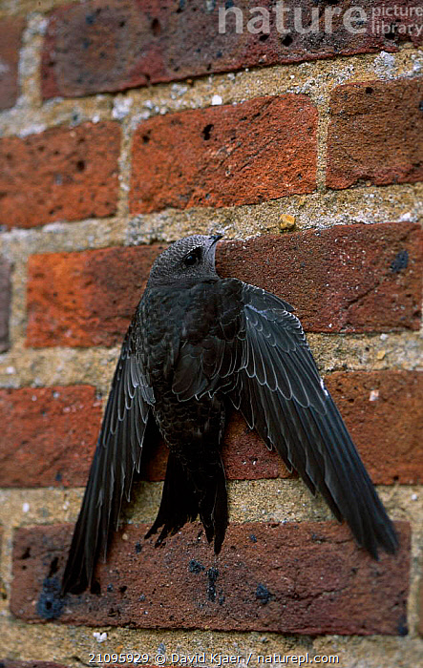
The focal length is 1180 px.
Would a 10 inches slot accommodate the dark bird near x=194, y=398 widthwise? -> yes
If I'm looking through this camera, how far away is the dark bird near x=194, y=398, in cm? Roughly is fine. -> 64 centimetres
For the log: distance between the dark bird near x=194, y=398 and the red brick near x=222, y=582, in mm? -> 100 millimetres
